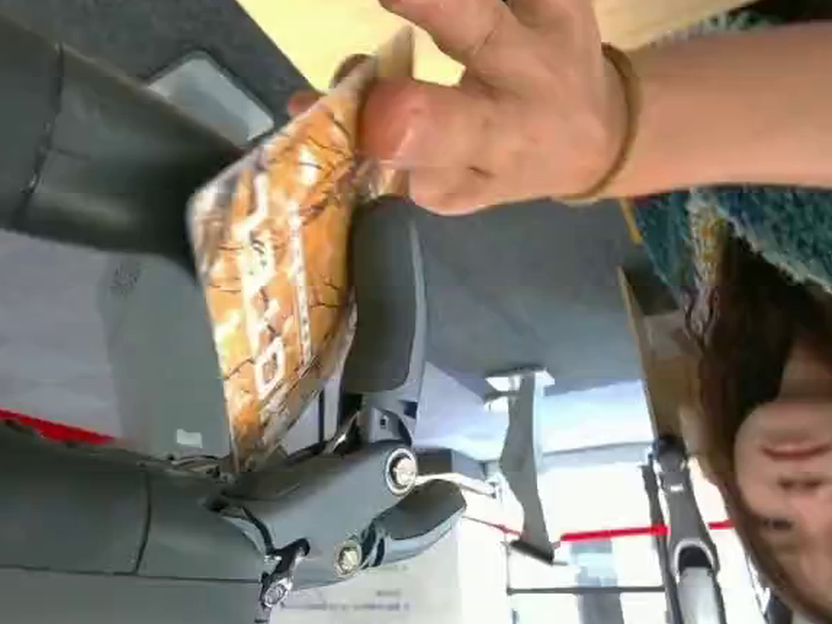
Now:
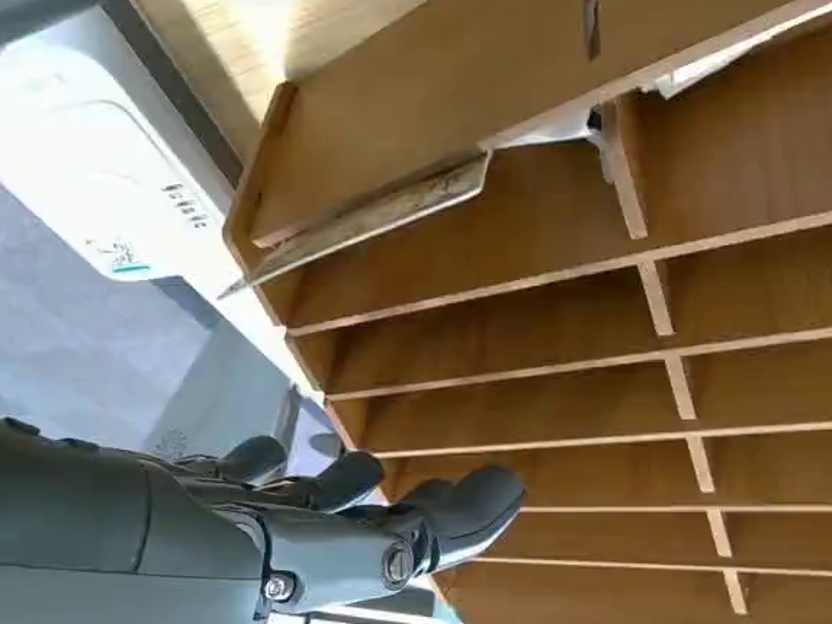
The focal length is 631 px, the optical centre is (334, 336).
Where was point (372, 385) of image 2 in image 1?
out of view
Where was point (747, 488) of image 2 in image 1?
out of view
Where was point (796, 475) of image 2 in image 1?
out of view
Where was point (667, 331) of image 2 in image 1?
out of view
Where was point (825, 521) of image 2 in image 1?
out of view
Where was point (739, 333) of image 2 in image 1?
out of view
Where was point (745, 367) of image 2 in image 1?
out of view
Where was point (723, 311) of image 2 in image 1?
out of view
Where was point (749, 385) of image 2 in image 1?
out of view
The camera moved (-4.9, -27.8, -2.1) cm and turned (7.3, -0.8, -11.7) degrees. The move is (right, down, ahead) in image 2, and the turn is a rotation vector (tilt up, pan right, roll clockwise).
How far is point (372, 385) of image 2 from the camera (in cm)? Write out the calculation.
In image 1: out of view, so can't triangulate
Depth: about 18.7 cm
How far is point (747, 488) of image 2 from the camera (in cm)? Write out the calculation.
In image 1: out of view, so can't triangulate
Depth: about 16.0 cm
